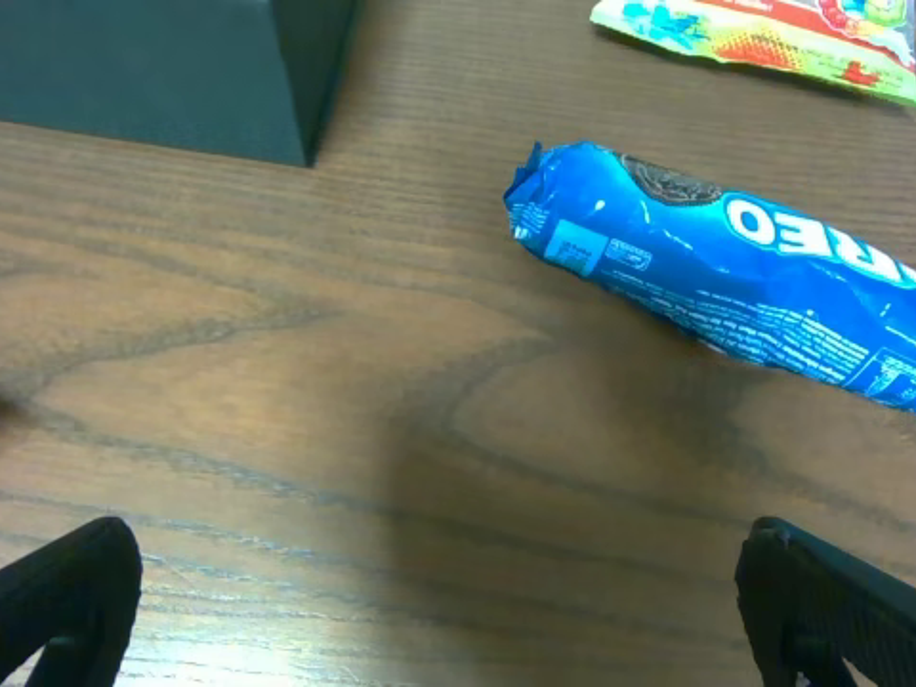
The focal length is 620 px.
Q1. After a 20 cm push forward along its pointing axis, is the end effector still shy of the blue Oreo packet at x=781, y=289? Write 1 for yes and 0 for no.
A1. 0

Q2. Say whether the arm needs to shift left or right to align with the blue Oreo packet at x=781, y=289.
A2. My answer: right.

